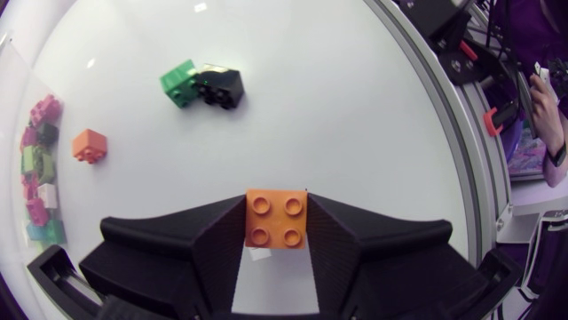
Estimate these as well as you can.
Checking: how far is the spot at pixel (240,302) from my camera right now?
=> around 5.0 in
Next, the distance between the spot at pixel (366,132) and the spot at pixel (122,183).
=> around 9.1 in
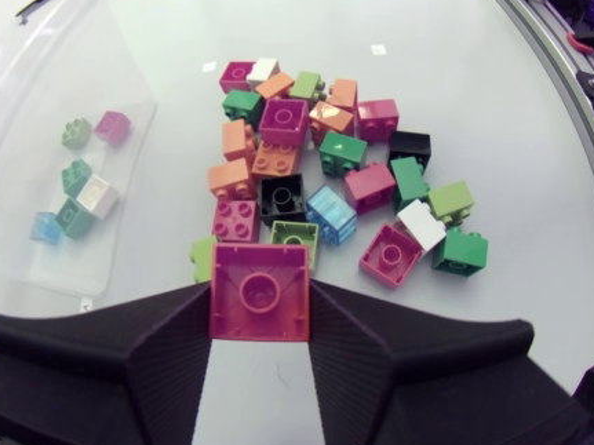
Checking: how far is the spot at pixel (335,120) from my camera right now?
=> around 9.1 in
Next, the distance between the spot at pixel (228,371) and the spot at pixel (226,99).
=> around 8.8 in
